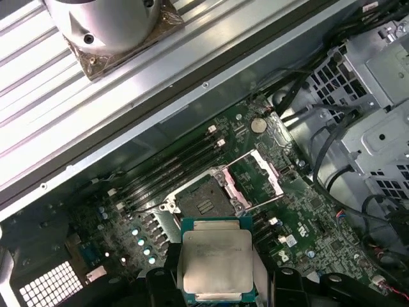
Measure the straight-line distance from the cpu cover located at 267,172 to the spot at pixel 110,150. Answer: 20 cm
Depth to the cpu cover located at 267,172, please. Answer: 32 cm
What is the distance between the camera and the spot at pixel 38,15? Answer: 37 cm
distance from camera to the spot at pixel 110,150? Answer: 18 cm
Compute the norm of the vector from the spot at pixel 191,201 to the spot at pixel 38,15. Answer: 36 cm
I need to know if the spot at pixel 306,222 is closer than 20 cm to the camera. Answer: No
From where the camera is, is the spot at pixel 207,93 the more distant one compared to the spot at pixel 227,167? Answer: No
